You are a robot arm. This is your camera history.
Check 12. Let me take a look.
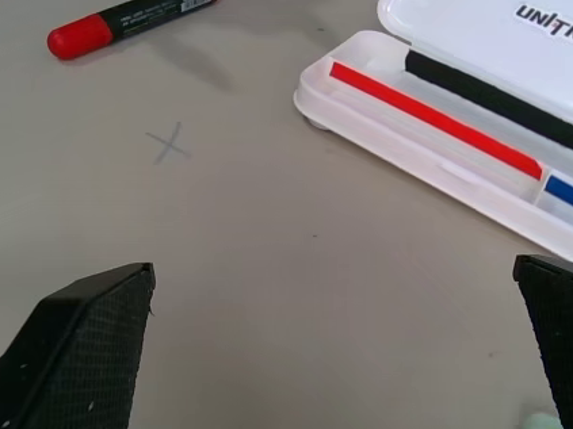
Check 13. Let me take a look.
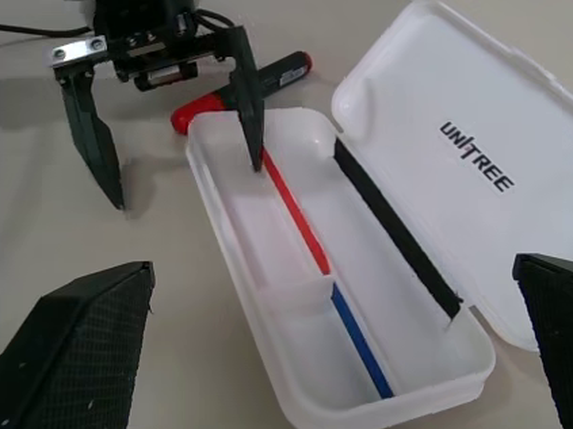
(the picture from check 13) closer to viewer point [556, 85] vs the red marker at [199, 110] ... point [556, 85]
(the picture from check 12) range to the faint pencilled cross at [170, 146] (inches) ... 10.3
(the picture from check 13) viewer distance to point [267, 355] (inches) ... 8.6
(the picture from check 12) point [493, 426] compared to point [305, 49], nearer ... point [493, 426]
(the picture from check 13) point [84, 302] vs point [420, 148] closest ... point [84, 302]
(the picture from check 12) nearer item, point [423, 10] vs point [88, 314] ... point [88, 314]
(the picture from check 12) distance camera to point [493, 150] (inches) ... 10.6
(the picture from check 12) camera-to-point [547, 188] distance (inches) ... 10.3
